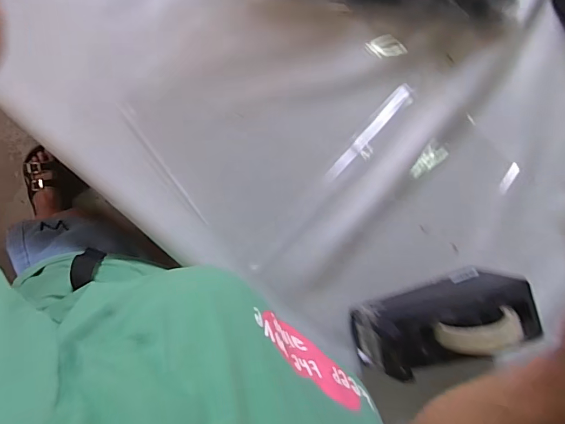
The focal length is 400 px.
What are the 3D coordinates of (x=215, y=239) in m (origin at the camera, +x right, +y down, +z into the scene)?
(-0.087, 0.033, 0.511)

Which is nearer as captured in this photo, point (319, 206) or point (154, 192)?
point (154, 192)

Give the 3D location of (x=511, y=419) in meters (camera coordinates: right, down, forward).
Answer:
(0.169, 0.153, 0.342)

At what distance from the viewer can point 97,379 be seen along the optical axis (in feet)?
0.627

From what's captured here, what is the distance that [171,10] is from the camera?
48.7 centimetres

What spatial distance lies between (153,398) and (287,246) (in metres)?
0.361

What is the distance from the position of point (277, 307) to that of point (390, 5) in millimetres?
441

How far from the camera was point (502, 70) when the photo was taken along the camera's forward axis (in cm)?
61.3

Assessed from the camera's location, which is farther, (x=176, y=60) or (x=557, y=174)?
(x=557, y=174)

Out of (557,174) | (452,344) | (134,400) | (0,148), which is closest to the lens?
(134,400)

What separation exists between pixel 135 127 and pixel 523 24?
0.585m

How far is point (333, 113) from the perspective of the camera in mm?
554

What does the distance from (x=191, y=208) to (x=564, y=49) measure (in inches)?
23.57

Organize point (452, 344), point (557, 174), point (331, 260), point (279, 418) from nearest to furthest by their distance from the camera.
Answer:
1. point (279, 418)
2. point (452, 344)
3. point (331, 260)
4. point (557, 174)

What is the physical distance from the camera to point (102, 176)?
0.466m

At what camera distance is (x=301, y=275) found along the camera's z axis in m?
0.542

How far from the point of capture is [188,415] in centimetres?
18.4

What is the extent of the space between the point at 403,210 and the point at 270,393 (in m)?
0.406

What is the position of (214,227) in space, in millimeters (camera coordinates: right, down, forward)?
(-89, 18, 511)

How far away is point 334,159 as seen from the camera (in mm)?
556

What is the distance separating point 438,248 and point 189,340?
46.2cm

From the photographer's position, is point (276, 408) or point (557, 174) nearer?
point (276, 408)

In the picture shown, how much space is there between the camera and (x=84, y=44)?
1.480 feet
